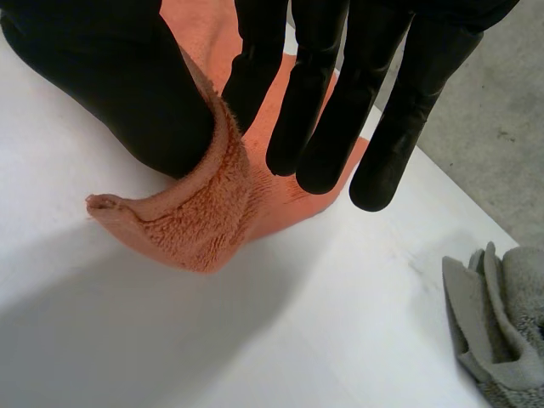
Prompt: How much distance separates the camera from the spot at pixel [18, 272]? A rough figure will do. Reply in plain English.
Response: The depth at the spot at pixel [18, 272] is 121 millimeters.

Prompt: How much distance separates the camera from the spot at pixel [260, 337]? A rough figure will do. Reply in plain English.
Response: The depth at the spot at pixel [260, 337] is 161 millimeters.

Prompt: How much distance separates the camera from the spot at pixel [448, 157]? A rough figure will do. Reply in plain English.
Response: The depth at the spot at pixel [448, 157] is 603 millimeters.

